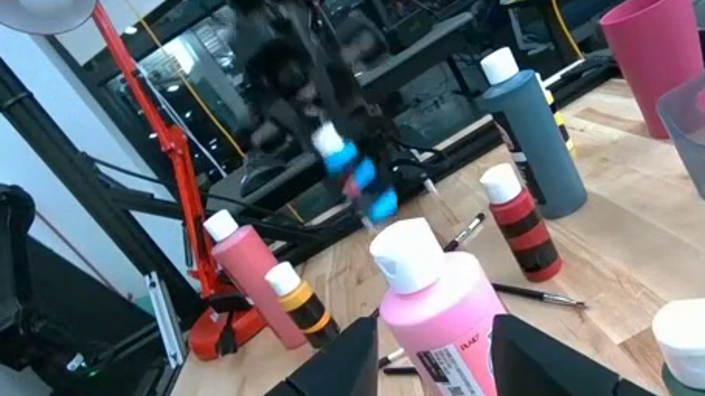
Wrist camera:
<question>If this photo were rotated 180 degrees, which side of the blue-capped bottle seen at <365, 184> would the white cap seen at <698, 326> be on: left or right?</question>
<answer>Left.</answer>
<question>Poking the blue bottle seen at <514, 98> so it moves away from the image's vertical centre line: left or right side?</question>
<answer>Left.</answer>
<question>Flicking between left and right images of a stereo camera here, which would appear to jump more: the blue bottle seen at <514, 98> or the white cap seen at <698, 326>?</question>
<answer>The white cap.</answer>
<question>To push the blue-capped bottle seen at <365, 184> away from the blue bottle seen at <514, 98>, which side of the blue-capped bottle seen at <365, 184> does my hand go on, right or left, from the camera's view?</question>
<answer>Right.</answer>
